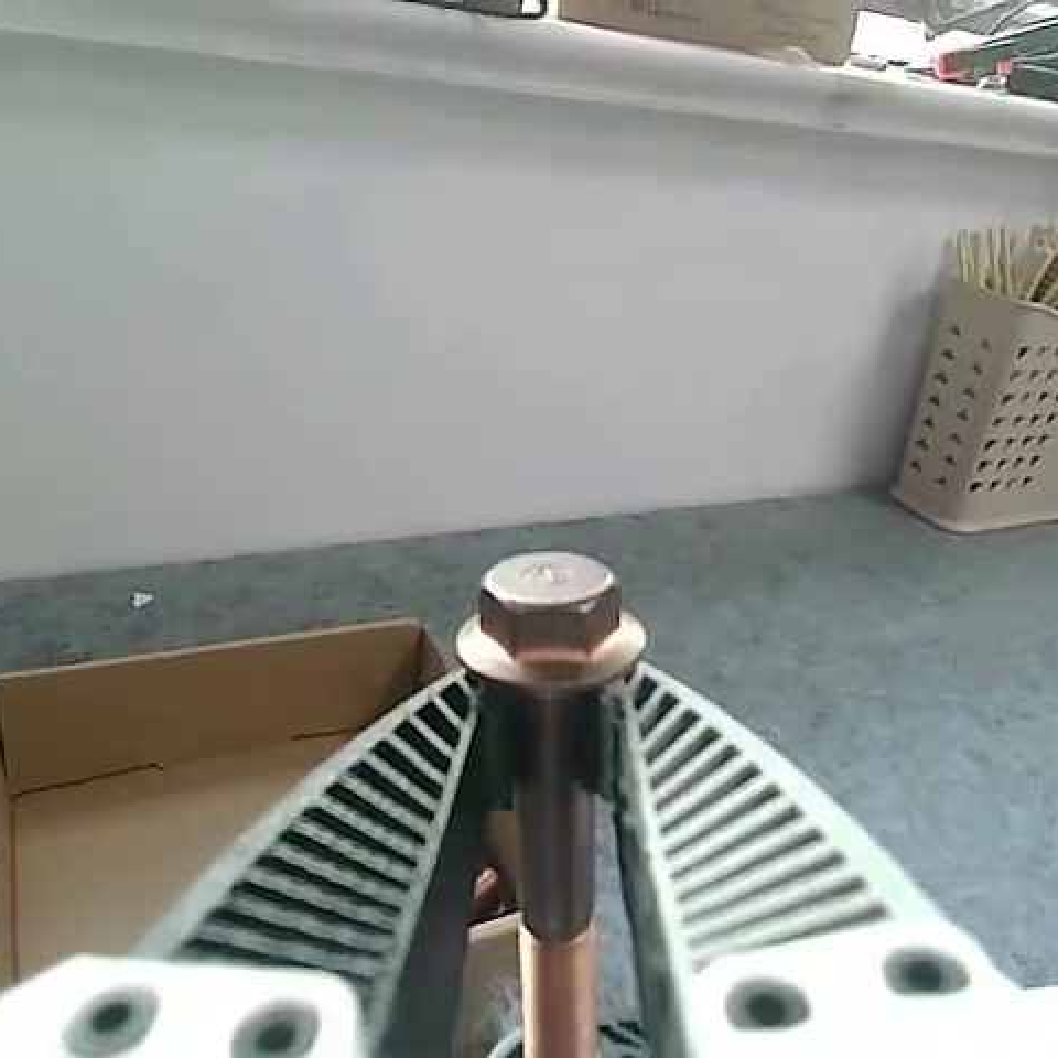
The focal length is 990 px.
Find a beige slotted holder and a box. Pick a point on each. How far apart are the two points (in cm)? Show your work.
Beige slotted holder: pixel (1017, 386), depth ≈ 60.7 cm
Box: pixel (212, 671), depth ≈ 36.5 cm
Difference in the image plane ≈ 42.2 cm
Depth difference = 60.7 - 36.5 = 24.2 cm
Distance = √(difference in the image plane² + depth difference²) = √(42.2² + 24.2²) = 48.6 cm
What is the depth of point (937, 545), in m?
0.650
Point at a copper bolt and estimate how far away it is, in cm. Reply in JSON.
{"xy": [552, 631], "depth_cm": 11.3}
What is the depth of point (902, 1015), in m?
0.074
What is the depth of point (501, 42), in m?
0.428
